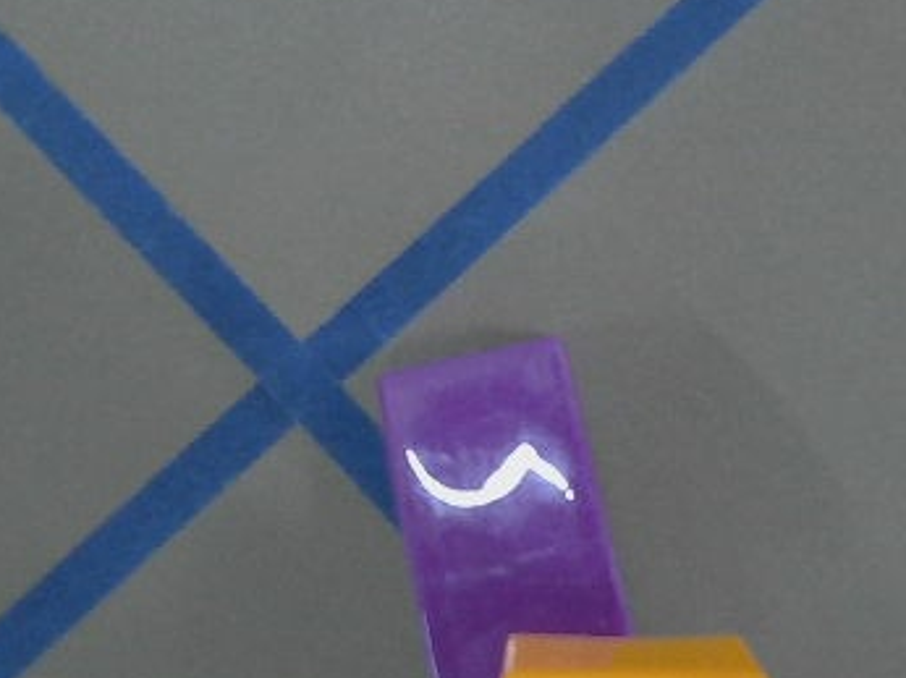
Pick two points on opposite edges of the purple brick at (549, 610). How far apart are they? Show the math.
Real span ≈ 3.0 cm
Opposite edges: (428, 636), (620, 595)
Span in the image = √((620 − 428)² + (636 − 595)²) = 196 px
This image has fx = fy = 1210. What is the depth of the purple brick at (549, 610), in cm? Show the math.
Depth = focal length × real span ÷ span in the image = 1210 × 3.0 ÷ 196 = 18.5 cm
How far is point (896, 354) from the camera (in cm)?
21.6
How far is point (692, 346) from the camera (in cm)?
21.4
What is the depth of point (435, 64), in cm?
21.2
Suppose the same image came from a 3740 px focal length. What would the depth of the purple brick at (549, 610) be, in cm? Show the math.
Depth = focal length × real span ÷ span in the image = 3740 × 3.0 ÷ 196 = 57.2 cm
